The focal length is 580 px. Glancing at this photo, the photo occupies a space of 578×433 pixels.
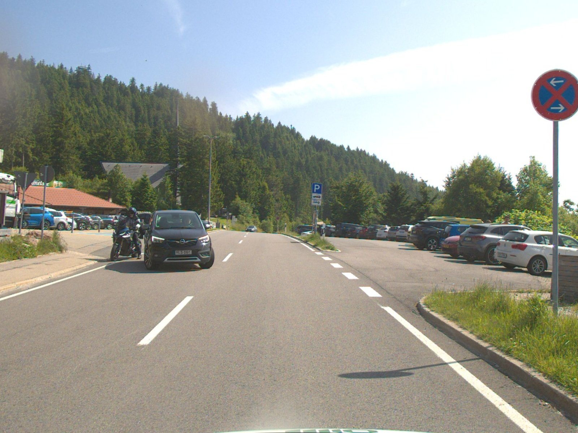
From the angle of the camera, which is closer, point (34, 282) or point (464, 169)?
point (34, 282)

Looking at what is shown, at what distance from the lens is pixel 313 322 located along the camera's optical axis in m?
8.34

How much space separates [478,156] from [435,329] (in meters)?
55.0

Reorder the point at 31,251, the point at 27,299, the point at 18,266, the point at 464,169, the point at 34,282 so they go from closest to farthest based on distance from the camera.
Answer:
the point at 27,299
the point at 34,282
the point at 18,266
the point at 31,251
the point at 464,169

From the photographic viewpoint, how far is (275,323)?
832 cm

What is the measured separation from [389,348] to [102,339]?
3520 mm

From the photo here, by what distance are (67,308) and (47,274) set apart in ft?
17.2

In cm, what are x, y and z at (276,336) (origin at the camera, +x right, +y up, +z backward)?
(-15, -146, -743)

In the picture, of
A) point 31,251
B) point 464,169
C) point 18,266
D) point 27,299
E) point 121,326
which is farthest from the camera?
point 464,169

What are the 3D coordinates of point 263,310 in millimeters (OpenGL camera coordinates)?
(-406, -1431, -9376)

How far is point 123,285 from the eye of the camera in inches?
500

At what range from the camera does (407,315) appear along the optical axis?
8.87 meters

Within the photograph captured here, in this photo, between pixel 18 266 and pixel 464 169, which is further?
pixel 464 169

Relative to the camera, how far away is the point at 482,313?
7.75 m

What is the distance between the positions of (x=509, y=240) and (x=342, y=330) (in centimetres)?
1393

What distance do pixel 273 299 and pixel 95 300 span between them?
317 cm

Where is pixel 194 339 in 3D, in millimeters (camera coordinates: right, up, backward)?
(-1173, -1457, -7261)

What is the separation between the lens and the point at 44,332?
767 cm

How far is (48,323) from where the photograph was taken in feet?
27.3

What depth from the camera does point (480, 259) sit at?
2432 cm

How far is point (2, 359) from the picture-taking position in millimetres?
6257

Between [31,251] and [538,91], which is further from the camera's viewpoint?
[31,251]

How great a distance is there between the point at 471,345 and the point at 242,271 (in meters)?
9.57
